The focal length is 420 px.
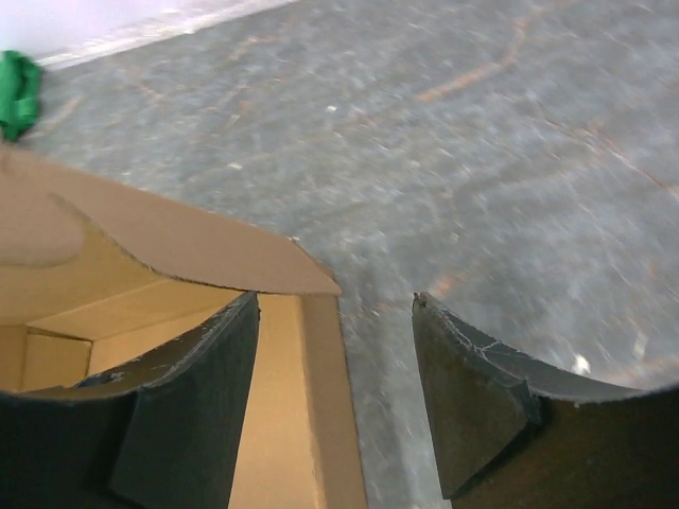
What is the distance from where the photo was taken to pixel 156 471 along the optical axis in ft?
0.221

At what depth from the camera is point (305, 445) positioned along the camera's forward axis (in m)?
0.275

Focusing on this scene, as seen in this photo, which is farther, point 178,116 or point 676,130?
point 178,116

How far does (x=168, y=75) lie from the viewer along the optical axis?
0.499m

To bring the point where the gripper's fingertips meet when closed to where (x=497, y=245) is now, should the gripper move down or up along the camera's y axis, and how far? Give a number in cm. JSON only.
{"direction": "up", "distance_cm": 2.4}

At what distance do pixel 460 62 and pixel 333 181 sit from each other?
0.149 meters

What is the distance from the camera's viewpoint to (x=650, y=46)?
296 millimetres

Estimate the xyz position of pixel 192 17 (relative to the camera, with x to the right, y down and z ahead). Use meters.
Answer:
(-0.179, -0.291, 0.501)

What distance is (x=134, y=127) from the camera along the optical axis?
48.7 centimetres

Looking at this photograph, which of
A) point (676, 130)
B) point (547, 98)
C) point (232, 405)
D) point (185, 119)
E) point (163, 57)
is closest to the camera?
point (232, 405)

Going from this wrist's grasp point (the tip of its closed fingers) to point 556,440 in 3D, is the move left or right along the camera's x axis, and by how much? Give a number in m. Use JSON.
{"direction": "right", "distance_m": 0.030}

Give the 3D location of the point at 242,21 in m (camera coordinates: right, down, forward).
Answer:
(-0.114, -0.275, 0.482)

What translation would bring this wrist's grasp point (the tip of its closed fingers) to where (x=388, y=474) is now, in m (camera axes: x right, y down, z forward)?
(0.033, 0.122, 0.112)

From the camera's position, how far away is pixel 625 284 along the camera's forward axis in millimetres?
250

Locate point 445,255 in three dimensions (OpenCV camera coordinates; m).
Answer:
(0.076, -0.001, 0.297)

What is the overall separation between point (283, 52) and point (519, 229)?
0.310m

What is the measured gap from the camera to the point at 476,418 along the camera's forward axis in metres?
0.080

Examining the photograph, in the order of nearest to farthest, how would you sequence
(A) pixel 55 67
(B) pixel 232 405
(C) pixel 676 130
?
(B) pixel 232 405
(C) pixel 676 130
(A) pixel 55 67

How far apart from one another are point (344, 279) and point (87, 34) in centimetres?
52.9

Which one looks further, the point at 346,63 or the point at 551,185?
the point at 346,63

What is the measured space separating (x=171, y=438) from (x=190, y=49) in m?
0.538

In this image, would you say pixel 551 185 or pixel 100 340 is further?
pixel 100 340

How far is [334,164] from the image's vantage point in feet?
1.185

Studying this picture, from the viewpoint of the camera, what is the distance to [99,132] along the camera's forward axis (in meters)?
0.512

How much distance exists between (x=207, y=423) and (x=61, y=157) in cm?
56.6

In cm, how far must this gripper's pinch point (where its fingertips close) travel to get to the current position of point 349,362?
15.8

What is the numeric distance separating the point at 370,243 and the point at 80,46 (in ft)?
1.790
